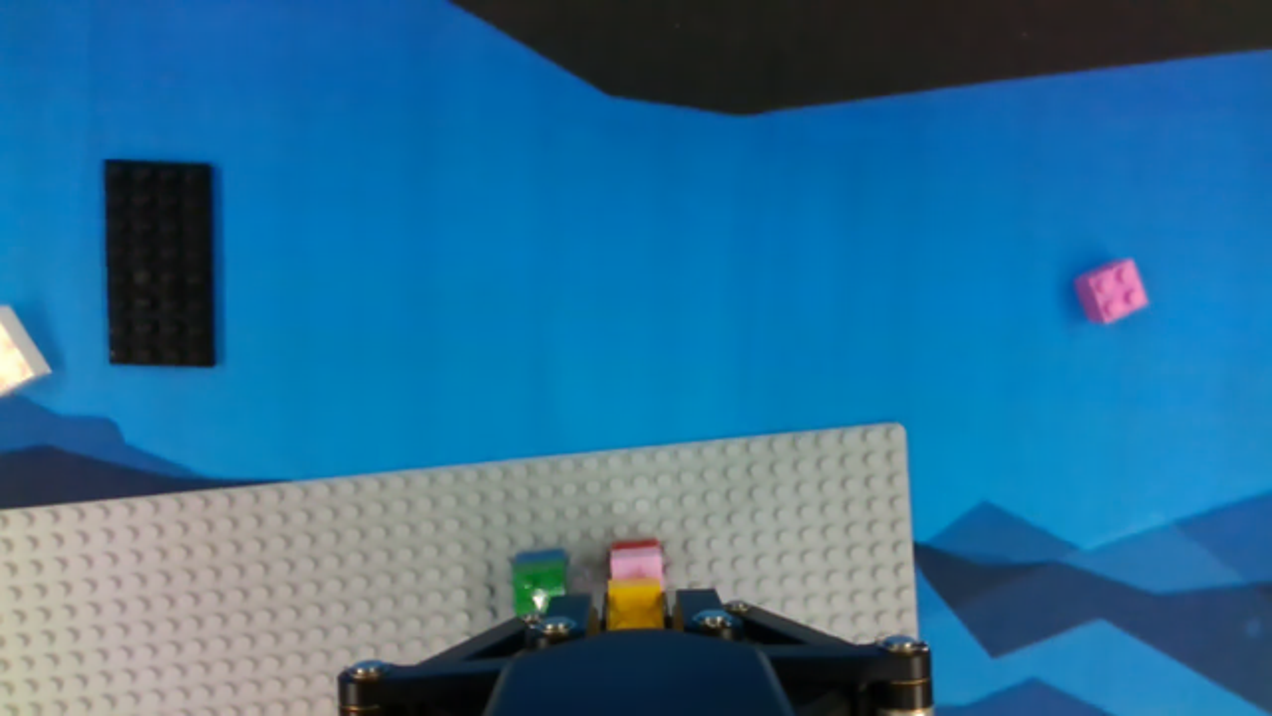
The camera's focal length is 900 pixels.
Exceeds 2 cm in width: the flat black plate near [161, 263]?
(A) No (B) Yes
B
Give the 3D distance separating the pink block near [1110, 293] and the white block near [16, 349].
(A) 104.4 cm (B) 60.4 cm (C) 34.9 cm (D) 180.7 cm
C
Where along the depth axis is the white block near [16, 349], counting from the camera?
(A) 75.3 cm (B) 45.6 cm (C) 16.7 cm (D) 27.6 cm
D
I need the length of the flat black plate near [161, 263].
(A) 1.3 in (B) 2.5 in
B
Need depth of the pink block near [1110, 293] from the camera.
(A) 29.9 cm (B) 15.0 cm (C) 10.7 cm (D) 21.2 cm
A
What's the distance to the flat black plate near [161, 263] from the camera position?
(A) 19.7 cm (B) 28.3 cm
B
